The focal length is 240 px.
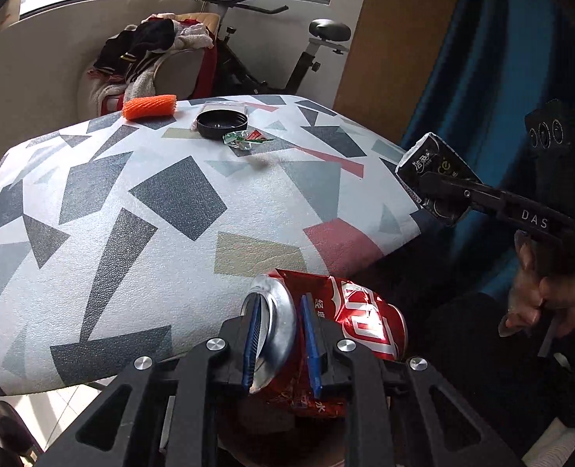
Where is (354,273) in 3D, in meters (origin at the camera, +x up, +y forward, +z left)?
(-0.042, 0.250, -0.072)

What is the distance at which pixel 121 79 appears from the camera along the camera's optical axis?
2.217 ft

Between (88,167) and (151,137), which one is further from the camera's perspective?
(151,137)

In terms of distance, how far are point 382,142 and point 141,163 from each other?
519mm

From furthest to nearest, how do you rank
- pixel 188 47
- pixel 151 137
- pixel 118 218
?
1. pixel 188 47
2. pixel 151 137
3. pixel 118 218

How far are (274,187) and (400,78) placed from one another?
0.680 meters

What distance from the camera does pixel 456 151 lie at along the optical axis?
511mm

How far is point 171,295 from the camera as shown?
17.6cm

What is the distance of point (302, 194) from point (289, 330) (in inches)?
8.88

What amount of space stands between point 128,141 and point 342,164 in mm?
375

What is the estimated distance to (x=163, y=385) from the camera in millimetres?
61

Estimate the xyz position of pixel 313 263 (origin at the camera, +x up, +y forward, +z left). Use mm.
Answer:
(-29, 232, -26)

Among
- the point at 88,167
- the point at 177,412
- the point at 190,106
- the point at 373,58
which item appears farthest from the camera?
the point at 373,58

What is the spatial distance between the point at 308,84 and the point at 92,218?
130.8 cm

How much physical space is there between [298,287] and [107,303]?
15.8 cm

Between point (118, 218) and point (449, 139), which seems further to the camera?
point (449, 139)

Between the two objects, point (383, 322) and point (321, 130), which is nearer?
point (383, 322)

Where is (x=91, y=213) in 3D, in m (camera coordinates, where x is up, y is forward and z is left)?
(0.025, 0.210, 0.227)

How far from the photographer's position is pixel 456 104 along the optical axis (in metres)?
0.466

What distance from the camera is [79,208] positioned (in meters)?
0.210

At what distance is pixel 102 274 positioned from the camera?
16.8cm

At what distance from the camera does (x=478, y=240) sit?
35.4cm

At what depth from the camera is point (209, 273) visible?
198 mm
